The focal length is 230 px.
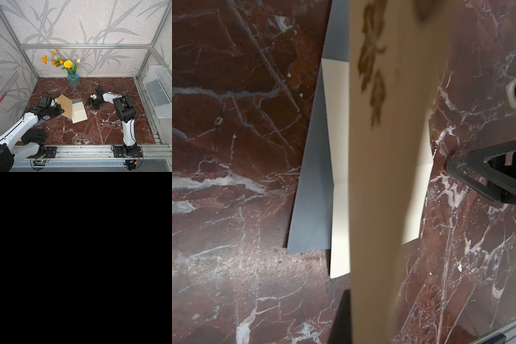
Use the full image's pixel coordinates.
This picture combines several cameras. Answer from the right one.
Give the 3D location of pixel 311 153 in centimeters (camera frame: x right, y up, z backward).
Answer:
(-2.7, 1.4, -19.4)

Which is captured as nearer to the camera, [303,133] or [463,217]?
[303,133]

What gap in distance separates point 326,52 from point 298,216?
0.129m

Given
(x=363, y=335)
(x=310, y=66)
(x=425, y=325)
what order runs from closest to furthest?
(x=363, y=335), (x=310, y=66), (x=425, y=325)

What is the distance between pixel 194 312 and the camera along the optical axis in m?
0.170

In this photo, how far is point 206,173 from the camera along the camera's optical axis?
0.524 ft

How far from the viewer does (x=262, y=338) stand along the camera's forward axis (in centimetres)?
20.0

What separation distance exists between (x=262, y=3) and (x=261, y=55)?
31mm

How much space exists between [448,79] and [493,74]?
0.108 m

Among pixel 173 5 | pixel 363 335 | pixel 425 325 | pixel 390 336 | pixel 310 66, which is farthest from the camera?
pixel 425 325

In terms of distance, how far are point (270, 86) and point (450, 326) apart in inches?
17.00

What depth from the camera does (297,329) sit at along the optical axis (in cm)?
21.7

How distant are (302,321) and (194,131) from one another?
0.585 ft

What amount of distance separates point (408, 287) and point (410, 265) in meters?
0.030

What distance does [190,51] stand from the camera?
0.145 meters

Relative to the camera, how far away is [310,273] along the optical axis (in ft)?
0.701

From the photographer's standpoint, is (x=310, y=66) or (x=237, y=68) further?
(x=310, y=66)

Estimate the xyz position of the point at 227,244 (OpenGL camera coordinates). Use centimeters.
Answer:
(-8.4, -5.0, -17.4)

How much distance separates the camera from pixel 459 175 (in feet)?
0.945

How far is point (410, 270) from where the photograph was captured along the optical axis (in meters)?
0.292

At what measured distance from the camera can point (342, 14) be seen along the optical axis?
0.189m

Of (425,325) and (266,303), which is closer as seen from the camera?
(266,303)

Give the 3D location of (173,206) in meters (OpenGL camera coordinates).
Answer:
(-0.108, -0.021, -0.154)
